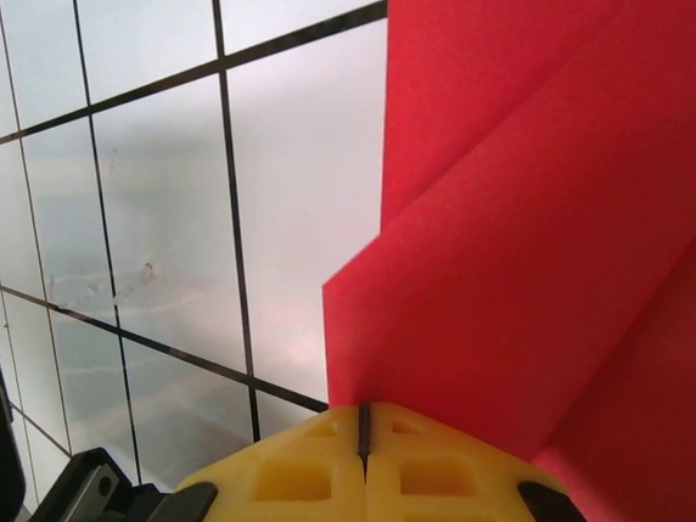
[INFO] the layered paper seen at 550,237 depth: 6.9 cm
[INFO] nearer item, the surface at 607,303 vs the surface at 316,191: The surface at 607,303
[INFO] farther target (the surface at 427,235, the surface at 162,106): The surface at 162,106
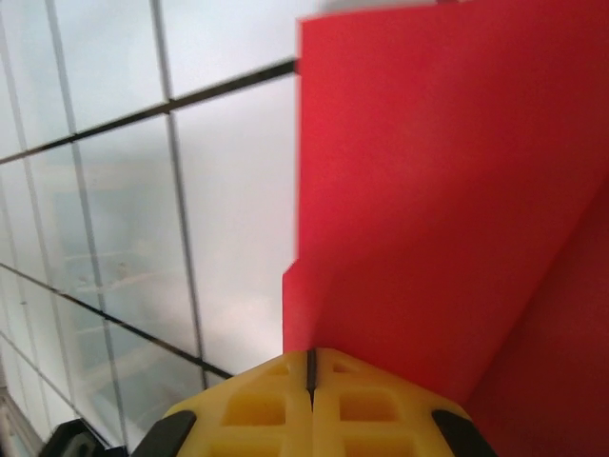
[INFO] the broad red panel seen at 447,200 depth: 6.7 cm
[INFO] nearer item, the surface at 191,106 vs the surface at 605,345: The surface at 605,345
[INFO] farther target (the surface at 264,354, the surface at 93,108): The surface at 93,108
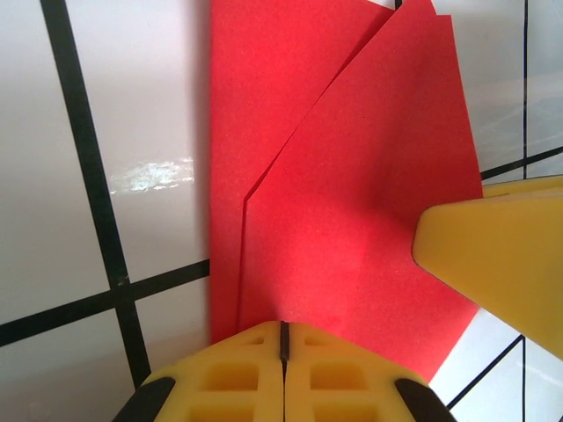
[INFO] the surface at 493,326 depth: 17.7 cm
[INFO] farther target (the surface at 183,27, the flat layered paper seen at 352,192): The flat layered paper seen at 352,192
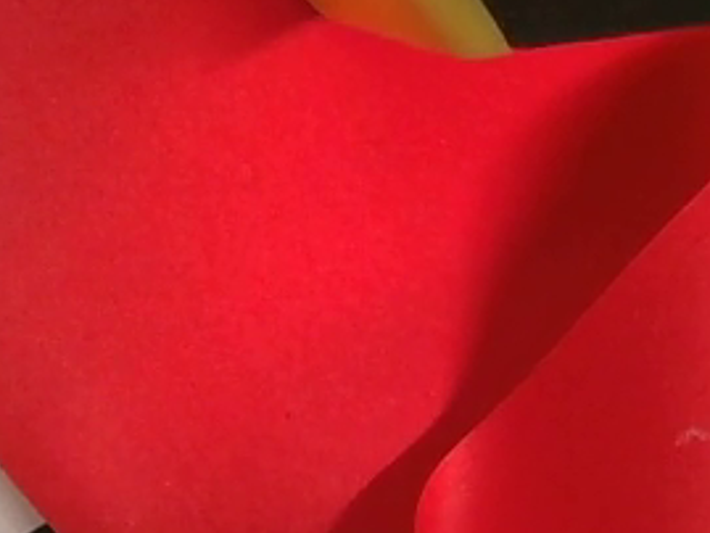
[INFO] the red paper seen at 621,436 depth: 10.1 cm
